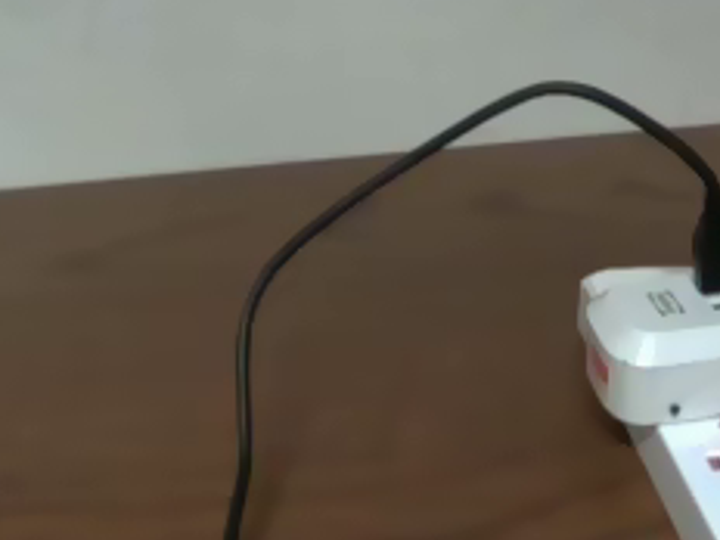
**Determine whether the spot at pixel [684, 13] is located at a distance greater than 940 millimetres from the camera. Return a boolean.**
false

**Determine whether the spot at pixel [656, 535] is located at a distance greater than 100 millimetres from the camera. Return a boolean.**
true

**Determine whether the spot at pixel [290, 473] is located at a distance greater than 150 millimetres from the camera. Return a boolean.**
true

